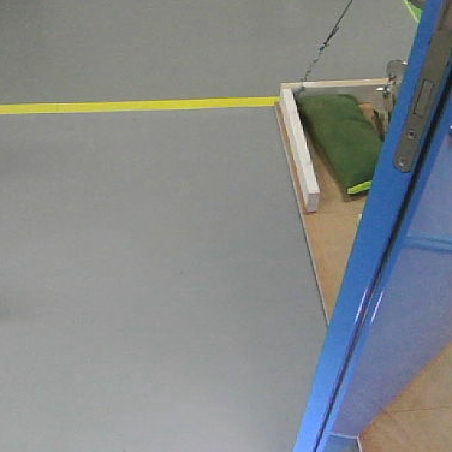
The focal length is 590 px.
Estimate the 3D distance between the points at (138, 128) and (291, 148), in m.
0.541
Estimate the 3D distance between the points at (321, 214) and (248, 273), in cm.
29.9
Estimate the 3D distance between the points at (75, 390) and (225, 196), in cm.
75.5
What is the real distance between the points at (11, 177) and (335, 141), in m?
1.045
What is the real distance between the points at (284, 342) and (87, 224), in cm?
68.4
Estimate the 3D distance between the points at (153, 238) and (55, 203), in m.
0.338
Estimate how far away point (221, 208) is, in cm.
178.9
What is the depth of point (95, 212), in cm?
177.4
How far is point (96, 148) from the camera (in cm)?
197.1
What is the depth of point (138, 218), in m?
1.779
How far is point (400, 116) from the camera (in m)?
0.542
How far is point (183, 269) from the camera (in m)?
1.654
